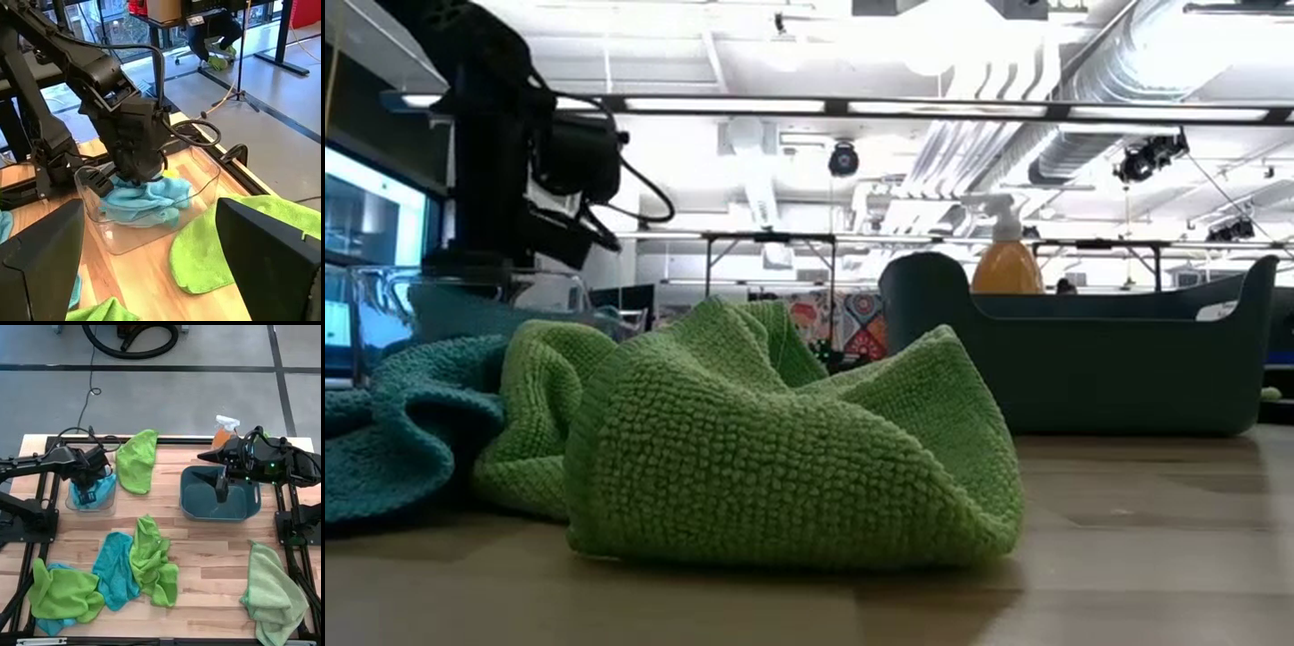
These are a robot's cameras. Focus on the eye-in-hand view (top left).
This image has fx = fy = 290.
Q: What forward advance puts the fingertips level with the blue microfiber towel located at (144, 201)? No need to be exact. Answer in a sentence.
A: The along-axis distance from the fingertips to the blue microfiber towel located at (144, 201) works out to 36 centimetres.
